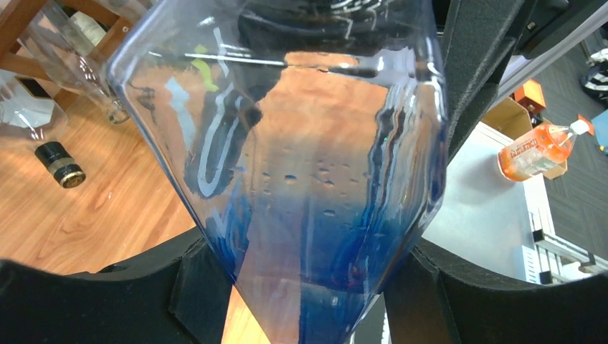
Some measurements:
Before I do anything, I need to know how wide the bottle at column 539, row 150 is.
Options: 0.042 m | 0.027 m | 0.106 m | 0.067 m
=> 0.106 m
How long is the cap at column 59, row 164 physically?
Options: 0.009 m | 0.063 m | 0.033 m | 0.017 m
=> 0.063 m
